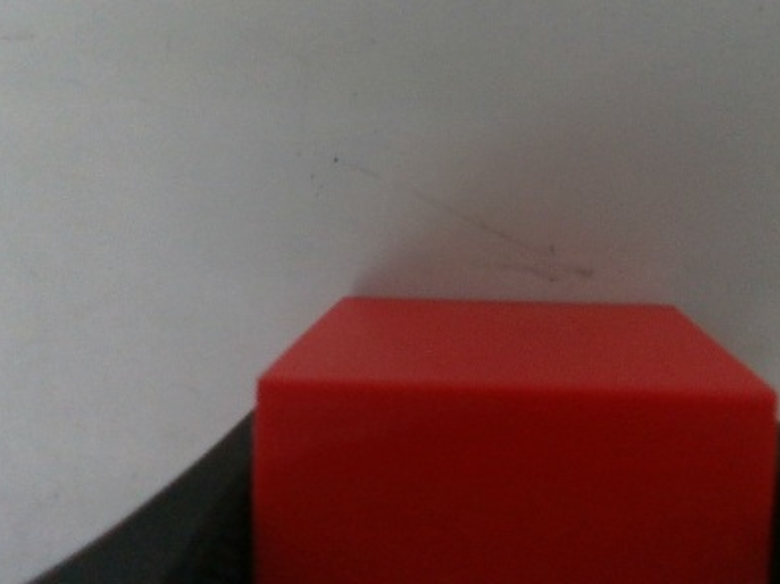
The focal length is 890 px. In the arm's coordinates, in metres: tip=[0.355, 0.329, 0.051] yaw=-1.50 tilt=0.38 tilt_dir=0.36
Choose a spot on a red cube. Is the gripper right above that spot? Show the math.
Red cube: at (515, 446)
Spot straight below the gripper: (504, 465)
Offset right in the image ≈ 0.004 m
Offset up in the image ≈ 0.010 m
Image right, in the arm's axes = (cos(yaw), sin(yaw)) = (cos(-1.50), sin(-1.50)) = (0.071, -0.997)
Image up, in the arm's axes = (-sin(yaw), cos(yaw)) = (0.997, 0.071)
Move = offset right × image right + offset up × image up = 0.004 × (0.071, -0.997) + 0.010 × (0.997, 0.071) = (0.010, -0.003) m
New position = tip + move = (0.355, 0.329) + (0.010, -0.003) = (0.365, 0.326) m
Distance to move = √(0.010² + (-0.003)²) = 0.010 m
Lined up (within 0.02 m)? 0.010 < 0.02, so yes
